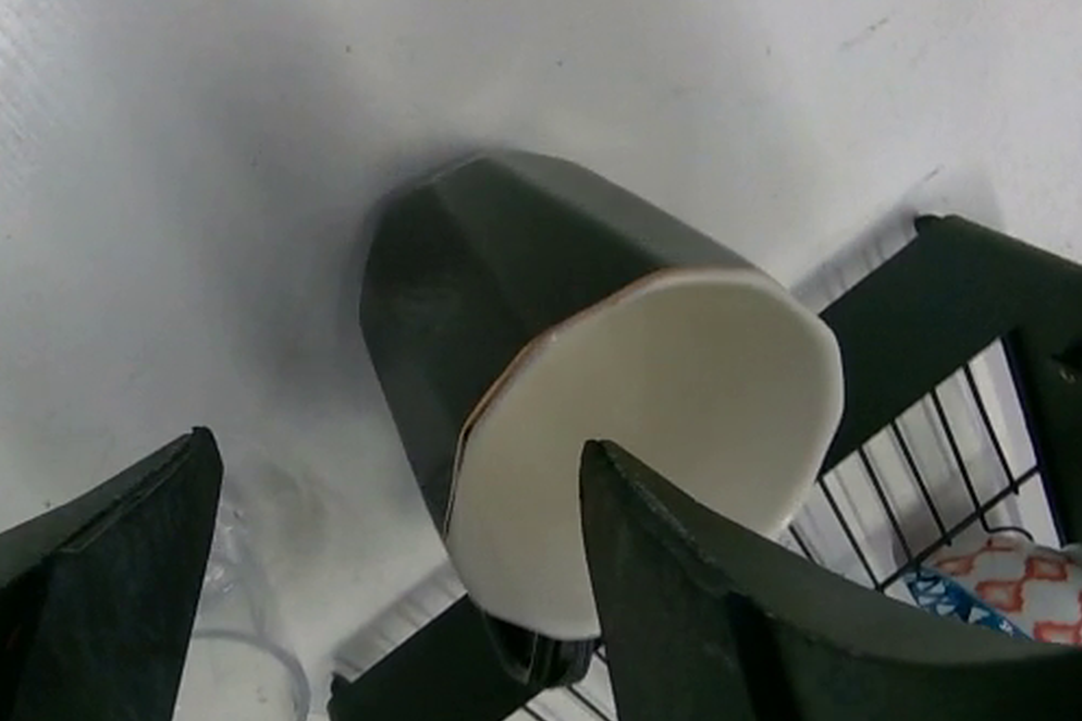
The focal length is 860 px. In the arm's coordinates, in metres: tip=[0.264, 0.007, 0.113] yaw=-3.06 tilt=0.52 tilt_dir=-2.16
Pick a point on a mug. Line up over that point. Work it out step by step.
Mug: pixel (547, 314)
Going straight down, the gripper lands at: (286, 249)
Offset right in the image: about 0.026 m
Offset up in the image: about 0.024 m, after correcting for the viewing angle (in raw pixels, the point is below the landing spot)
Image right, in the arm's axes = (cos(yaw), sin(yaw)) = (cos(-3.06), sin(-3.06)) = (-0.997, -0.082)
Image up, in the arm's axes = (-sin(yaw), cos(yaw)) = (0.082, -0.997)
Move = offset right * image right + offset up * image up = 0.026 * (-0.997, -0.082) + 0.024 * (0.082, -0.997) = (-0.024, -0.026) m
Target = tip + move = (0.264, 0.007) + (-0.024, -0.026) = (0.240, -0.019) m
Distance to move = sqrt((-0.024)^2 + (-0.026)^2) = 0.035 m
Lined up already (within 0.02 m)? 0.035 >= 0.02, so no
